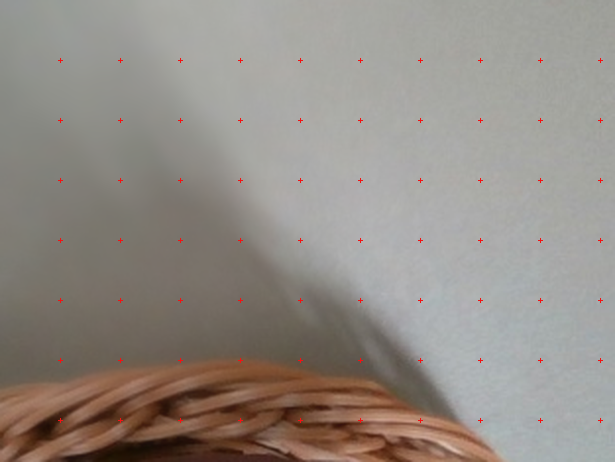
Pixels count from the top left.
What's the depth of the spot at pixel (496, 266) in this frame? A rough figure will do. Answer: Close to 240 millimeters.
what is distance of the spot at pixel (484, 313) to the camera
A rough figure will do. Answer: Around 242 millimeters.
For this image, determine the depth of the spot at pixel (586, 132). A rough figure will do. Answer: I'd say 238 millimeters.
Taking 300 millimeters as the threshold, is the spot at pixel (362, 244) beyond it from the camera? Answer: No
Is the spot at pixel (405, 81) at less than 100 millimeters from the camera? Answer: No
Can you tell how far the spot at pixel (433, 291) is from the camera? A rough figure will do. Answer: The depth is 238 millimeters.
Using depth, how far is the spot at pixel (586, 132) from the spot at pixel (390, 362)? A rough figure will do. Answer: The distance is about 92 millimeters.
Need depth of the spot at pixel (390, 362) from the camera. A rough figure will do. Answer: Roughly 240 millimeters from the viewpoint.
